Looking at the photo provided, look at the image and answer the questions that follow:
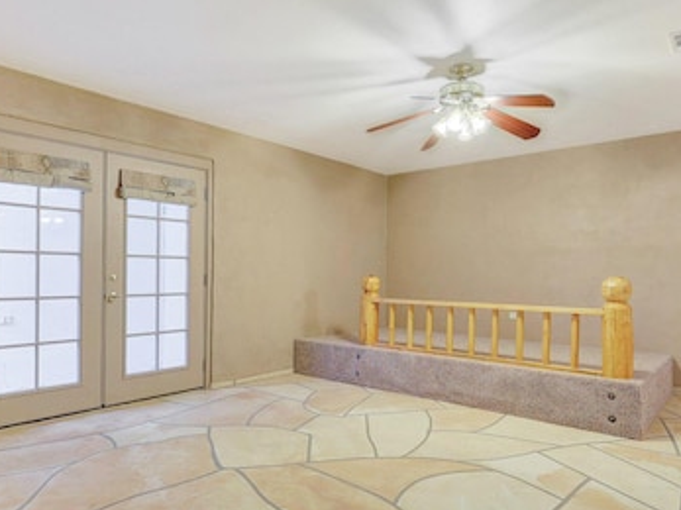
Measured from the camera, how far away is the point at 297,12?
2.68 meters

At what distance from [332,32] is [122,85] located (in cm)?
183

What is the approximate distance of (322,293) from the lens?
18.8 ft

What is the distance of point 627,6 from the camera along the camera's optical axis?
8.30ft

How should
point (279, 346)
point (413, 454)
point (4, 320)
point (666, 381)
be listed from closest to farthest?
point (413, 454)
point (4, 320)
point (666, 381)
point (279, 346)

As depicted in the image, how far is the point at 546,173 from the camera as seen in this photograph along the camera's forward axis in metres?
5.31

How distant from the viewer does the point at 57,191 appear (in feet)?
12.2

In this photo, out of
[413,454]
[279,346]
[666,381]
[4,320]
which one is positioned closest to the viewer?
[413,454]

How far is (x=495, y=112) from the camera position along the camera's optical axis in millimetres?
3446

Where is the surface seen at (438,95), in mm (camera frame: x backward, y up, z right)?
(-3656, 1167, 734)

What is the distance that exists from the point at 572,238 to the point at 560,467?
3.08 metres

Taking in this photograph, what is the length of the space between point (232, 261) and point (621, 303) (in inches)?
134

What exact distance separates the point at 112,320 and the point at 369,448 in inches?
93.4

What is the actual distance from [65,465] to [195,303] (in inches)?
78.3

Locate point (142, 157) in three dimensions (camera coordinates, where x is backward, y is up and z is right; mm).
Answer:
(-4207, 802, -1674)

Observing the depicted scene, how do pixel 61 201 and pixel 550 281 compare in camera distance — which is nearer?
pixel 61 201

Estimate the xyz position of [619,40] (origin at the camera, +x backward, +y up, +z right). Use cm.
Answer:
(-288, 124, 163)

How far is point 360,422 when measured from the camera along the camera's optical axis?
347cm

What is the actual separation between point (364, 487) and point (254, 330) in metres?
2.83

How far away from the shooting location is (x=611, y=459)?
276cm

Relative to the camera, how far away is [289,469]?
260cm

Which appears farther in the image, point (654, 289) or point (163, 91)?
point (654, 289)

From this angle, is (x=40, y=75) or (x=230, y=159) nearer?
(x=40, y=75)
